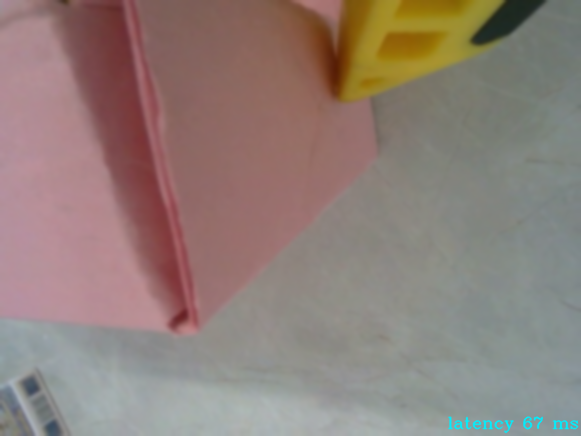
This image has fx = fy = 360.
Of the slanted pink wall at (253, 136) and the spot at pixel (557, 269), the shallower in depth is the slanted pink wall at (253, 136).
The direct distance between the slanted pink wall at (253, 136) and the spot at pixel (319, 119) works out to three centimetres.
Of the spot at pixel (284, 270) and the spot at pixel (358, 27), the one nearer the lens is the spot at pixel (358, 27).
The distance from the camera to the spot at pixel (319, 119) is nine centimetres.
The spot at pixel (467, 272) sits twelve centimetres from the camera.
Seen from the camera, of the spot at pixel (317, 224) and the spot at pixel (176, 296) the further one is the spot at pixel (317, 224).
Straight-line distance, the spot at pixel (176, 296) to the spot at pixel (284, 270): ten centimetres.
